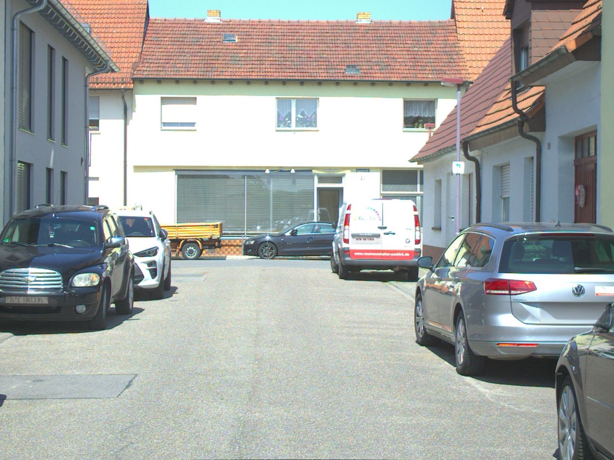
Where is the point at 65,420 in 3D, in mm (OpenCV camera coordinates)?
(-1805, 1417, 9815)

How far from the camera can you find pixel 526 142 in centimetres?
2501

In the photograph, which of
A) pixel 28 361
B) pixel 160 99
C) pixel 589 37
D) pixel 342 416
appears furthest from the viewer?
pixel 160 99

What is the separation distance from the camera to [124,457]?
27.0ft

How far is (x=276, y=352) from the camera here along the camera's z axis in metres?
14.5

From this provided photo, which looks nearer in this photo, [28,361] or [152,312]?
[28,361]

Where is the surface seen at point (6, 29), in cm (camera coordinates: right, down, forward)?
(-556, -369, 2422)

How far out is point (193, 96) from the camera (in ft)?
160

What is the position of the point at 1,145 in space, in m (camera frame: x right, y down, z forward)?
(-5.55, -1.53, 23.84)

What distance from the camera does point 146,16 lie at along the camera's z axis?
51946 mm

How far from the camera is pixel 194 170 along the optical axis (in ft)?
160

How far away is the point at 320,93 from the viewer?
160 feet

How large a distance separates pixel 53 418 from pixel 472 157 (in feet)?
73.9

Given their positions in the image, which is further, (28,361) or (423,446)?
(28,361)

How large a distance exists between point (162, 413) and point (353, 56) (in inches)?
1622

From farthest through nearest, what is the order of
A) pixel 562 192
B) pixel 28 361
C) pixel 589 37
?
pixel 562 192 → pixel 589 37 → pixel 28 361

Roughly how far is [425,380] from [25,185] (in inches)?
596

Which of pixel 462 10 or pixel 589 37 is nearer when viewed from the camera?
pixel 589 37

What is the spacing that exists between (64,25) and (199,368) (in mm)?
17874

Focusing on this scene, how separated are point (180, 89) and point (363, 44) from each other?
761 centimetres

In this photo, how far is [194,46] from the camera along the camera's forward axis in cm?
5084

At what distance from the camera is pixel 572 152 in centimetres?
2129

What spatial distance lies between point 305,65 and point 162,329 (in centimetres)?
3305
